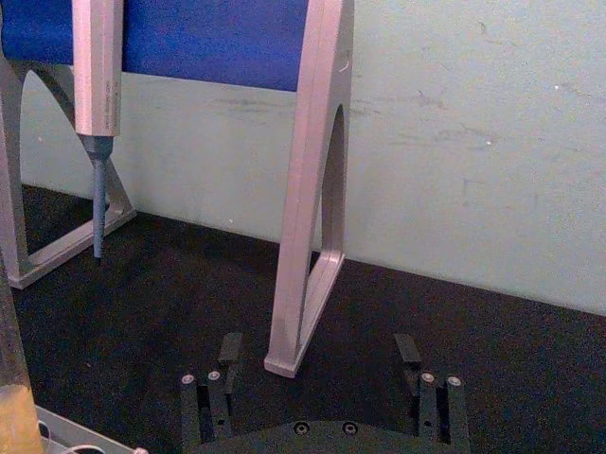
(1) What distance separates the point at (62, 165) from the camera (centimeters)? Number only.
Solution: 52.3
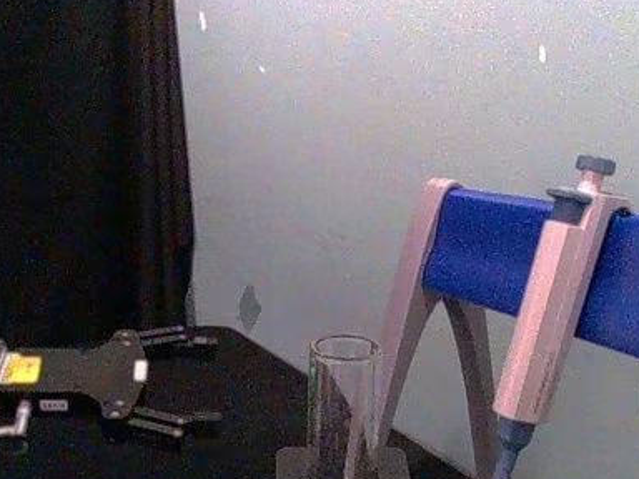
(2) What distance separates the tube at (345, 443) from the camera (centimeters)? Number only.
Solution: 14.0
